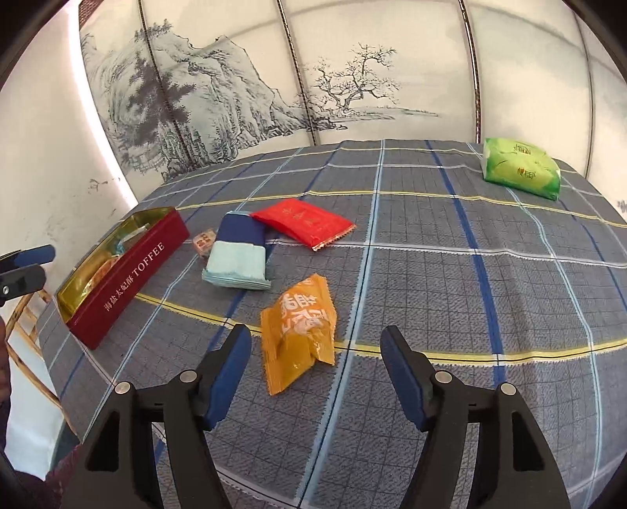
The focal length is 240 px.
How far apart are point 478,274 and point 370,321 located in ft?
0.338

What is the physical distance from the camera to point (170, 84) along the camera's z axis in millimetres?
557

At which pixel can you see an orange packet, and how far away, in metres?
(300, 329), 0.134 metres

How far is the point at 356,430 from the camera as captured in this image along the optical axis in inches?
4.34

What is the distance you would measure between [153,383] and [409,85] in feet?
2.492

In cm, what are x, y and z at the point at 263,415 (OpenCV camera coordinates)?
(-3.1, 9.3, 12.6)

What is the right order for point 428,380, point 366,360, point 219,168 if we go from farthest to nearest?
point 219,168
point 366,360
point 428,380

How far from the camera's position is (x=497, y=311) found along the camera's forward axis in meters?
0.139

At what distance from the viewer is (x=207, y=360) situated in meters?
0.081

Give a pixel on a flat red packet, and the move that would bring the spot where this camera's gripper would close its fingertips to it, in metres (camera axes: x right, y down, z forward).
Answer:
(303, 223), offset (-0.012, -0.080, 0.118)

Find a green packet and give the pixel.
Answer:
(519, 167)

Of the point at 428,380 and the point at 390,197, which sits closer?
the point at 428,380

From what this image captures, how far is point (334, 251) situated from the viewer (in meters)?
0.229

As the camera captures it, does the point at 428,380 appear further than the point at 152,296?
No

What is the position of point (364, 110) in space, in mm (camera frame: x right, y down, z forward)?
(139, -430, 560)

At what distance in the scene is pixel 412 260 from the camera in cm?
19.8

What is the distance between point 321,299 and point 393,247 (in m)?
0.103

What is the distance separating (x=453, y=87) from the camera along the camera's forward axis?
42.2cm

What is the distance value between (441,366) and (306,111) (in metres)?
0.719

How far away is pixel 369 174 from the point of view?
350 mm
